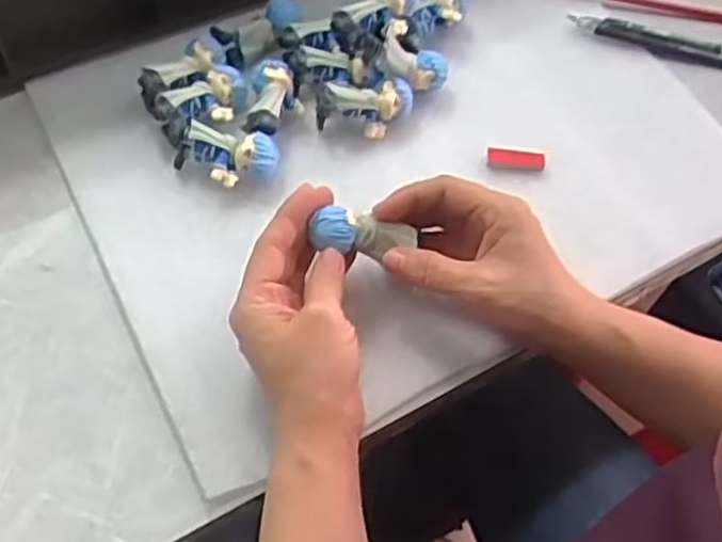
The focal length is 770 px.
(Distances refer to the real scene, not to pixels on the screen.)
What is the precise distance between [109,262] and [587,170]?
307mm

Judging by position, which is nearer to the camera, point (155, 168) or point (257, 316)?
point (257, 316)

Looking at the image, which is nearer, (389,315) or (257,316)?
(257,316)

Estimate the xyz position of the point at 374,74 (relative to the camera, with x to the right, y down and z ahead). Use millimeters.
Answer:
(9, -131, 513)

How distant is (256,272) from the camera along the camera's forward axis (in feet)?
1.271

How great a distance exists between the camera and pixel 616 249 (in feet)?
1.561

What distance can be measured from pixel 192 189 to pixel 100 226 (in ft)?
0.193

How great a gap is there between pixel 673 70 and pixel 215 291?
1.249ft

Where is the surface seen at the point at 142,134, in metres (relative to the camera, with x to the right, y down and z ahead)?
(-0.143, -0.089, 0.504)

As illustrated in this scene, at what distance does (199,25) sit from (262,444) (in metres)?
0.315

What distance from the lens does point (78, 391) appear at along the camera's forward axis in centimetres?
41.6

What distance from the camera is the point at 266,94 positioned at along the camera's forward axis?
490 mm

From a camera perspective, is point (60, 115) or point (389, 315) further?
point (60, 115)

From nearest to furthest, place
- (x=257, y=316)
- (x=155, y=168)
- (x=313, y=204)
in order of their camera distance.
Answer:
(x=257, y=316) < (x=313, y=204) < (x=155, y=168)

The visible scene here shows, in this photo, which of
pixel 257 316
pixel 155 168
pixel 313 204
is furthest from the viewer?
pixel 155 168

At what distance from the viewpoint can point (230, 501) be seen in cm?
38.8

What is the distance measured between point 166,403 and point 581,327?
8.69 inches

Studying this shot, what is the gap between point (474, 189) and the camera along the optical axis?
41.5cm

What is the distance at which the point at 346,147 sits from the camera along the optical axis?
50.7 cm

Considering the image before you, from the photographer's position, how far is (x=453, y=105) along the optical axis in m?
0.528

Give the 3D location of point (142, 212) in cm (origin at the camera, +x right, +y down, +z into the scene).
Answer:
(-13.1, -3.5, 46.4)

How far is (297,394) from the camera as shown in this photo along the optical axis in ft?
1.178

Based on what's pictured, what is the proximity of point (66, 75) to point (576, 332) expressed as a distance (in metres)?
0.374
